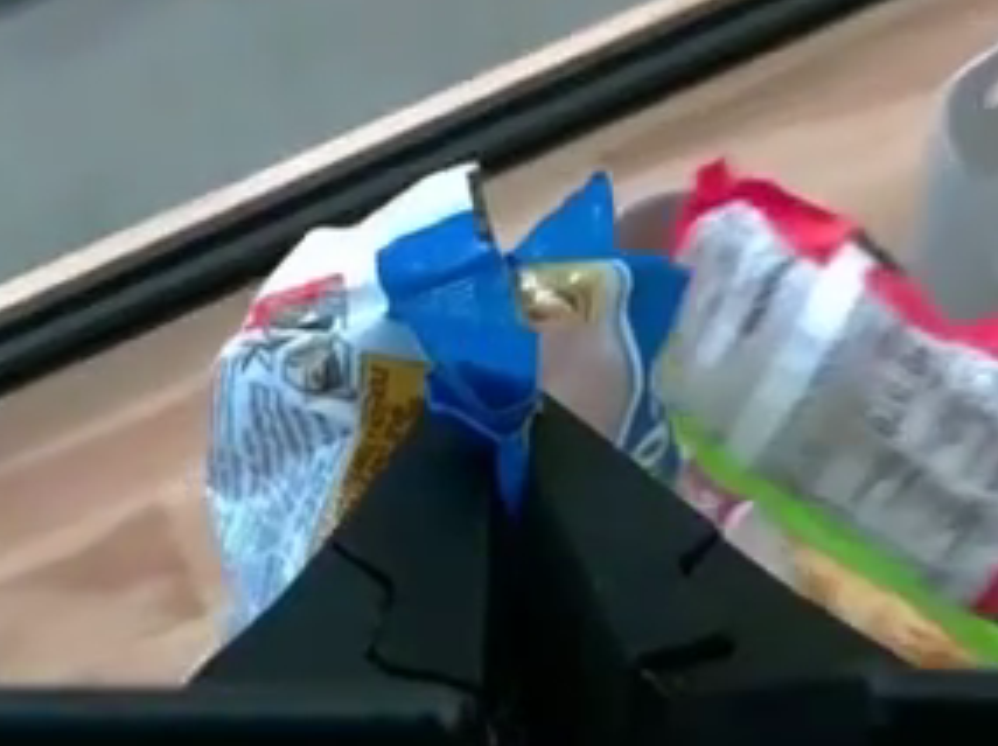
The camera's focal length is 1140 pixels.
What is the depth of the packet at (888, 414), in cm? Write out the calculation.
Real size ≈ 5.9 cm
Edge pixels: (833, 556), (930, 308)
Size in the image = √((930 − 833)² + (556 − 308)²) = 266 px
Distance = focal length × real size ÷ size in the image = 1140 × 5.9 ÷ 266 = 25.3 cm
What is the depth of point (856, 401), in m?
0.244
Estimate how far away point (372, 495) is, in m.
0.083
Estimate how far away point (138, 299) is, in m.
0.379
